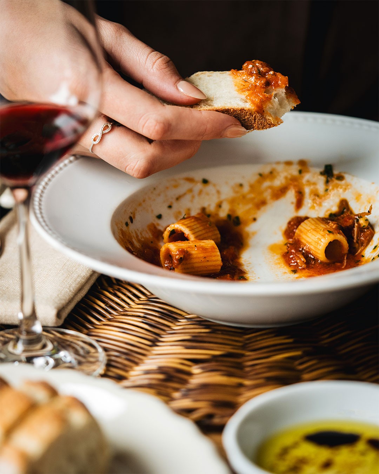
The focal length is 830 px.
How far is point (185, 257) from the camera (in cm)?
49.1
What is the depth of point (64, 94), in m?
0.39
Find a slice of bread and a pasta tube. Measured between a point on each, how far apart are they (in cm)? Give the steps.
Slice of bread: at (247, 94), depth: about 51.7 cm
Pasta tube: at (191, 257), depth: about 49.2 cm
Gap in the image plane: about 10.6 cm
Depth gap = 51.7 - 49.2 = 2.5 cm
Straight-line distance = sqrt(gap in the image plane^2 + depth gap^2) = sqrt(10.6^2 + 2.5^2) = 10.9 cm
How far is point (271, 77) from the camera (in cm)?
52.4
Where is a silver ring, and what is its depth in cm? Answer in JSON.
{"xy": [100, 134], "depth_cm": 51.0}
